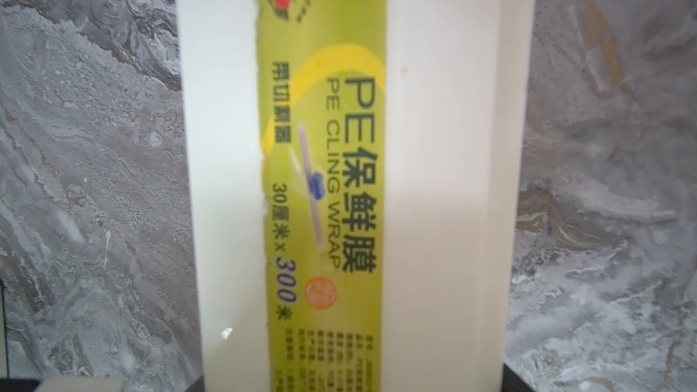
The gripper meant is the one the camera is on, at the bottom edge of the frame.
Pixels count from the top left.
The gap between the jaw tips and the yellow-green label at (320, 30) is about 0.097 metres.
